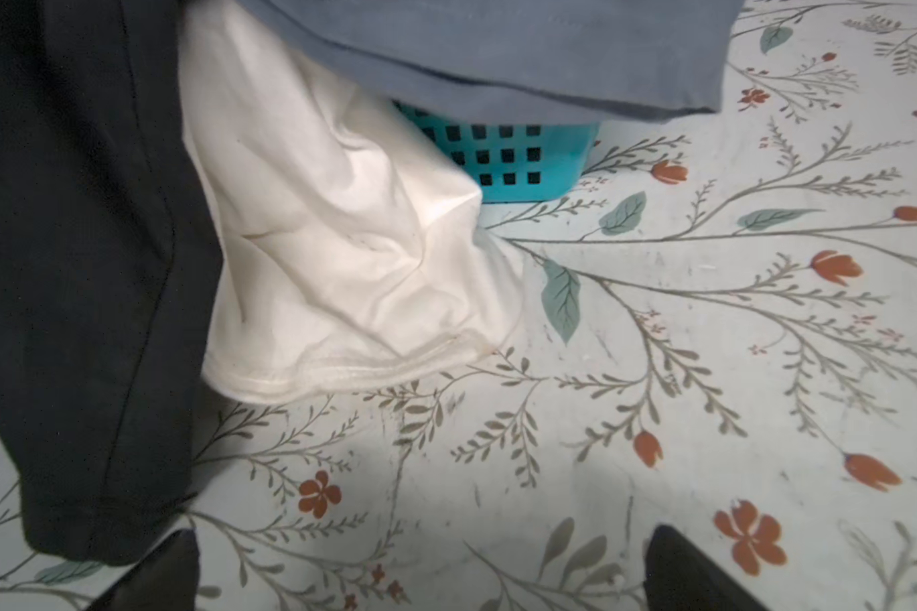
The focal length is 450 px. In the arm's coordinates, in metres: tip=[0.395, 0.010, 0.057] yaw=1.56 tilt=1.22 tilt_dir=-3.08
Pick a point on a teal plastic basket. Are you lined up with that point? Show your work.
Teal plastic basket: at (524, 161)
Spot straight below the gripper: (446, 605)
Gap right in the image: about 0.046 m
Gap up in the image: about 0.146 m
Image right, in the arm's axes = (cos(yaw), sin(yaw)) = (cos(1.56), sin(1.56)) = (0.011, 1.000)
Image up, in the arm's axes = (-sin(yaw), cos(yaw)) = (-1.000, 0.011)
Move = gap right * image right + gap up * image up = 0.046 * (0.011, 1.000) + 0.146 * (-1.000, 0.011) = (-0.145, 0.048) m
Goal = tip + move = (0.395, 0.010) + (-0.145, 0.048) = (0.250, 0.058) m
Distance to move = sqrt((-0.145)^2 + 0.048^2) = 0.153 m
Lined up (within 0.02 m)? 0.153 >= 0.02, so no
